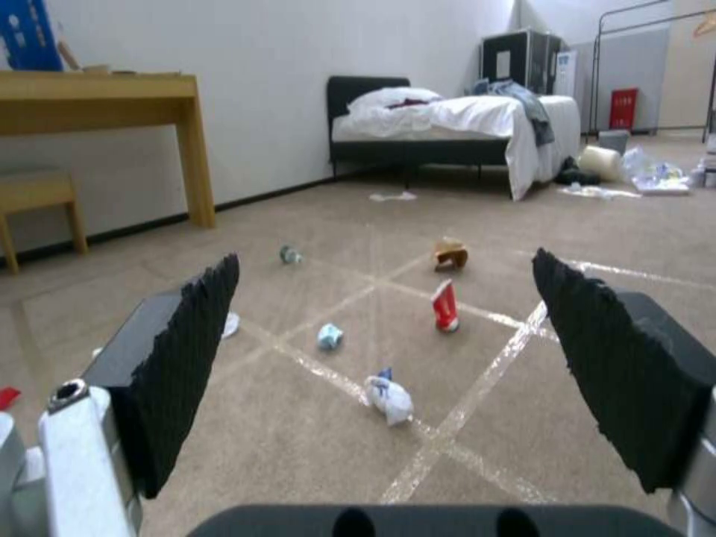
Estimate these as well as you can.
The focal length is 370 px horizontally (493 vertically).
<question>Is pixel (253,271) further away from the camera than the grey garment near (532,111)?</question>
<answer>No.</answer>
